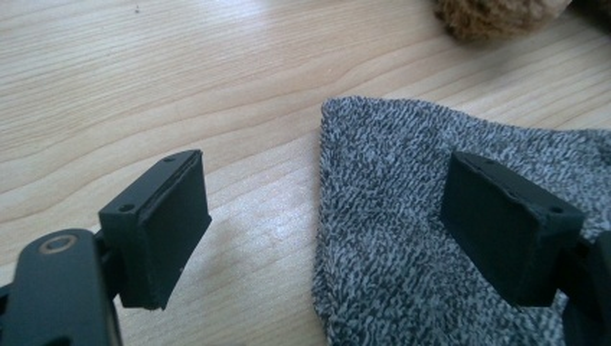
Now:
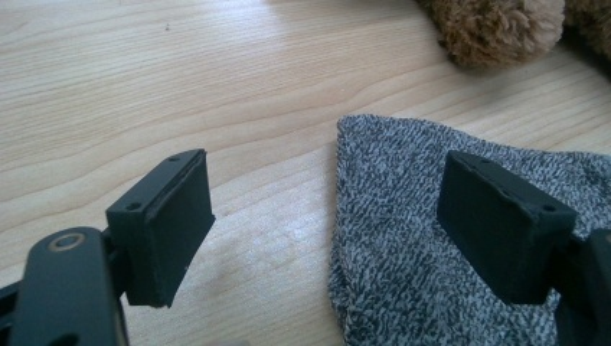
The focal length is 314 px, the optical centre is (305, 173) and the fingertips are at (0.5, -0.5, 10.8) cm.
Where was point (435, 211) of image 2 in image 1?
[431, 203]
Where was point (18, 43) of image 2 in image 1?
out of view
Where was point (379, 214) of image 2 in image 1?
[367, 208]
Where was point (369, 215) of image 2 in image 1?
[356, 210]
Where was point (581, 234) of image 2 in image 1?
[594, 226]
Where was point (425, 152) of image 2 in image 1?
[419, 136]
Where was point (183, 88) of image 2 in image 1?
[155, 76]
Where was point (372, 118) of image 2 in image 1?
[359, 101]
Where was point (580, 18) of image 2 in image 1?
out of view
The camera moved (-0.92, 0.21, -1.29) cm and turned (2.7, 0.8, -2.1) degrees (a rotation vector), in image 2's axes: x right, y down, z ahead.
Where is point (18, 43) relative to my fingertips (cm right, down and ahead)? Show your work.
Same point in image 1: out of view, so can't triangulate
Depth by eye ~ 17.1 cm
Right of the camera ~ -15.8 cm
Down from the camera ~ -7.1 cm
From the fingertips = (right, down, depth) - fingertips = (-15.8, -7.1, 17.1) - (0.5, -0.5, 10.8) = (-16.3, -6.6, 6.3) cm
Between the fingers? no
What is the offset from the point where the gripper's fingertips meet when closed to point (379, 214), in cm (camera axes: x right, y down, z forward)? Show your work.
Same point in image 1: (367, 208)
Lens distortion: small
With the camera's turn undone = (367, 208) rotated by (-2.7, -0.8, 2.1) degrees = (361, 225)
Disparity in x = 361 - 379 = -18 px
Pixels from centre = 361 - 305 = 56 px
Depth = (focal length * move right - pixels from centre * move ahead) / disparity = (314 * (-0.92) - 56 * (-1.29)) / (-18) = (-288.88 - (-72.24)) / (-18) = -216.64 / (-18) = 12.0 cm
Right of the camera = (x - centre x) * depth / focal length = (379 - 305) * 12.0 / 314 = 2.8 cm
Down from the camera = (y - centre y) * depth / focal length = (214 - 173) * 12.0 / 314 = 1.6 cm
From the fingertips = (right, down, depth) - fingertips = (2.8, 1.6, 12.0) - (0.5, -0.5, 10.8) = (2.3, 2.1, 1.2) cm
Between the fingers? no
